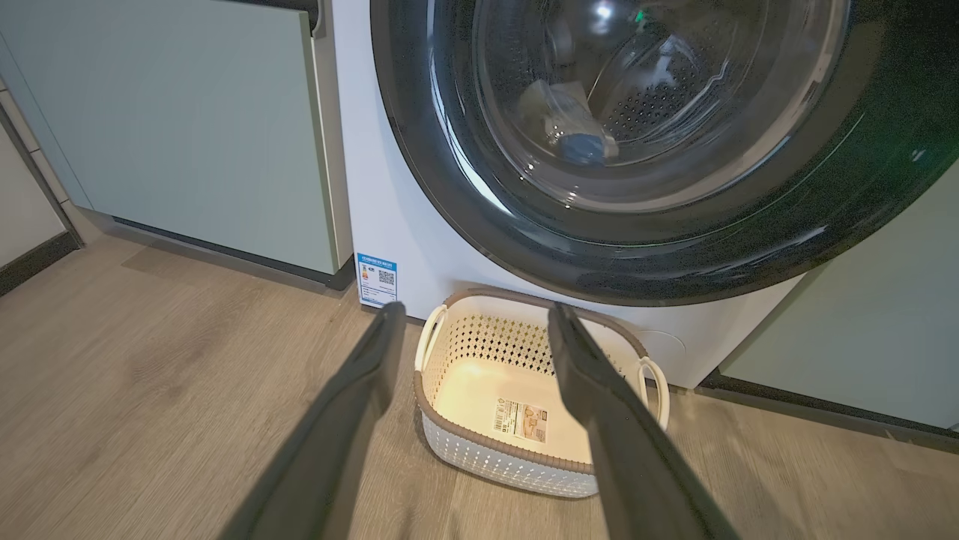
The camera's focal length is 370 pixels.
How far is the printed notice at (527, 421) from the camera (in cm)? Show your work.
Real size ≈ 7.7 cm
Opposite edges: (495, 414), (546, 426)
Size in the image = sqrt((546 - 495)^2 + (426 - 414)^2) = 52 px
Depth = focal length * real size / size in the image = 370 * 7.7 / 52 = 54.8 cm
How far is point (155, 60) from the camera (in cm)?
43.6
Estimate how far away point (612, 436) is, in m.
0.063
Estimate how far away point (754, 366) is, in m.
0.537
